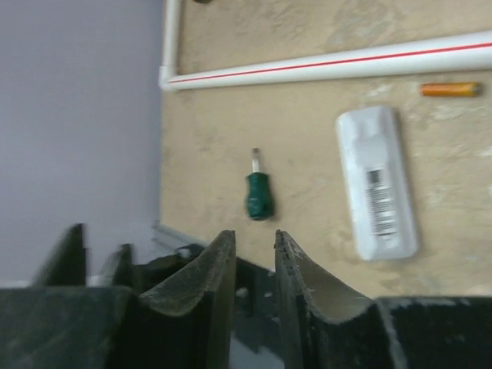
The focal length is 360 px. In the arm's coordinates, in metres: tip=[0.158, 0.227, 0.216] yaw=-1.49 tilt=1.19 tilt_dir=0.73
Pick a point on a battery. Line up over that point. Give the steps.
Battery: at (467, 90)
Where the gripper would land: (482, 217)
Offset right in the image ≈ -0.004 m
Offset up in the image ≈ 0.093 m
Image right, in the arm's axes = (cos(yaw), sin(yaw)) = (cos(-1.49), sin(-1.49)) = (0.081, -0.997)
Image up, in the arm's axes = (-sin(yaw), cos(yaw)) = (0.997, 0.081)
Move = offset right × image right + offset up × image up = -0.004 × (0.081, -0.997) + 0.093 × (0.997, 0.081) = (0.092, 0.012) m
Target = tip + move = (0.158, 0.227) + (0.092, 0.012) = (0.250, 0.239) m
Distance to move = √(0.092² + 0.012²) = 0.093 m
Lined up before moving (within 0.02 m)? 0.093 ≥ 0.02, so no
